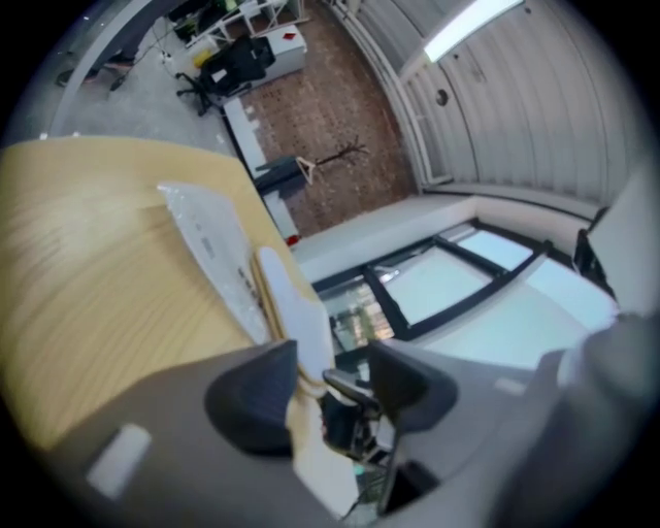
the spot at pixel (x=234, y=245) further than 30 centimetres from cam No.
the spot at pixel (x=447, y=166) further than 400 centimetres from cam No.
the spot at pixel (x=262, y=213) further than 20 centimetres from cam Yes.
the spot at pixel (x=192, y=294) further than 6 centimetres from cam Yes.
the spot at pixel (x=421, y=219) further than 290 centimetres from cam No.
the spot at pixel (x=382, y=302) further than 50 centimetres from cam Yes.
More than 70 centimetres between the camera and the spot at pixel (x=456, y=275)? Yes.
